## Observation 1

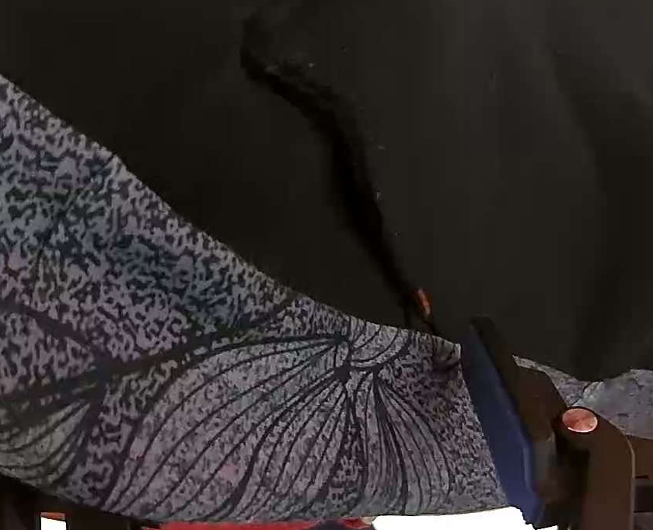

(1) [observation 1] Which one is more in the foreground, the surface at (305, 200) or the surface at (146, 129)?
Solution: The surface at (146, 129).
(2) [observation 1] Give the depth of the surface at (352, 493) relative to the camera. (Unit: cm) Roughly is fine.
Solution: 10 centimetres.
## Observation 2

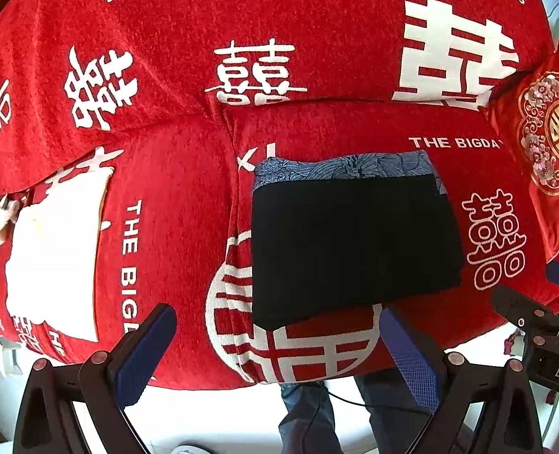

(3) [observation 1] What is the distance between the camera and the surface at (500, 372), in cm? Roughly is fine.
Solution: 10 centimetres.
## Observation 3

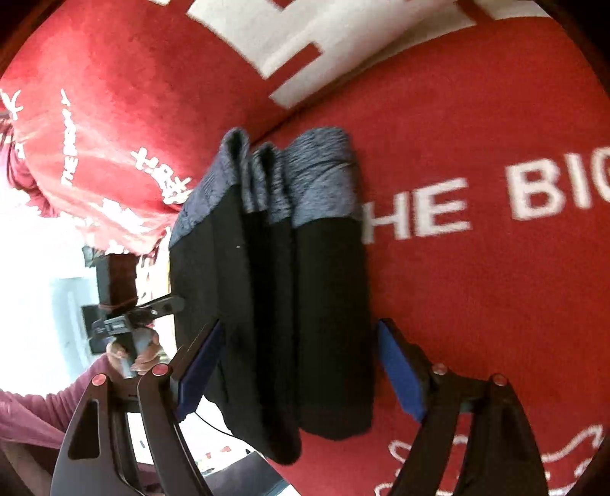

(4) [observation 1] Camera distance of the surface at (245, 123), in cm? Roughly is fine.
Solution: 12 centimetres.
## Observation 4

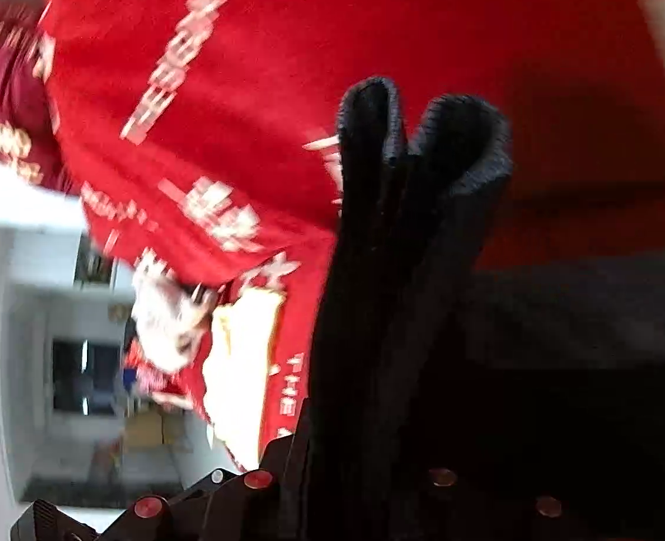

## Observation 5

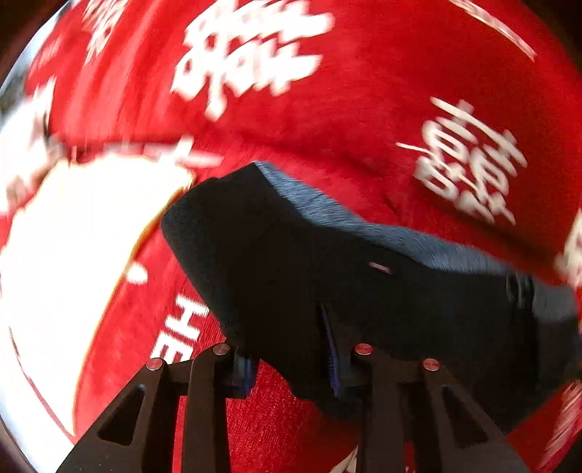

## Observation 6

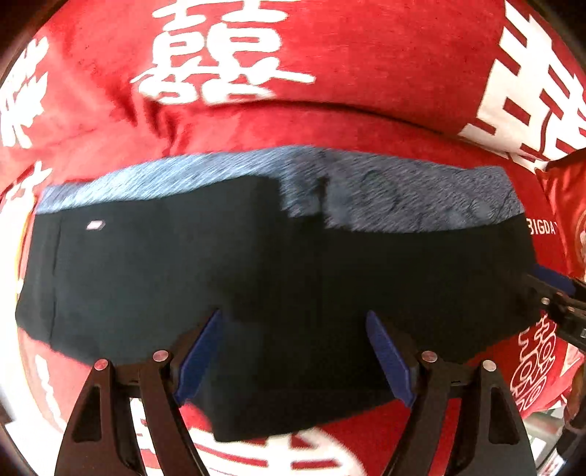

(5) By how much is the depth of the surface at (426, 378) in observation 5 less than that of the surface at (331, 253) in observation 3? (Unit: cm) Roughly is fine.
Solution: 7 centimetres.
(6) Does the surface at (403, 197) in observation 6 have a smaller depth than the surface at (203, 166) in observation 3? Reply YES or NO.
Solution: YES.
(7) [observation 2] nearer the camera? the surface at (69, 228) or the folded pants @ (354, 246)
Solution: The folded pants @ (354, 246).
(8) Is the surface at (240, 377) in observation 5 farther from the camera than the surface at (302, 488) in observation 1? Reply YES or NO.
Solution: NO.
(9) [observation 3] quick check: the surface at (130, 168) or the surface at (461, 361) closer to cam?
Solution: The surface at (461, 361).
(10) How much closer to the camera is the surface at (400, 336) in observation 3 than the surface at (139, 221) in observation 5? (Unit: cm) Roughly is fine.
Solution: 14 centimetres.
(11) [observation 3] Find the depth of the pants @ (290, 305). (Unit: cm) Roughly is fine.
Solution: 13 centimetres.
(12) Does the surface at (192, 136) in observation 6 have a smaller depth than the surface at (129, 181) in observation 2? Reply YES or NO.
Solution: YES.
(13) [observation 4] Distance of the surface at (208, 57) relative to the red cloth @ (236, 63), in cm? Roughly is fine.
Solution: 4 centimetres.
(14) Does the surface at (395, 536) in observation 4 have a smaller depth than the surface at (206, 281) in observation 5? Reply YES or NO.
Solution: YES.
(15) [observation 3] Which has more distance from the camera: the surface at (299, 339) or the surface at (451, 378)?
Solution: The surface at (299, 339).
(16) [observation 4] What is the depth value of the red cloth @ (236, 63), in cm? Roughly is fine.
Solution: 32 centimetres.
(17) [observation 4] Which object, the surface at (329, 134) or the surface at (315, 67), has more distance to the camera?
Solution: The surface at (329, 134).
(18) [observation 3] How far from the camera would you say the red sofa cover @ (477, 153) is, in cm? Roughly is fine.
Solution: 8 centimetres.
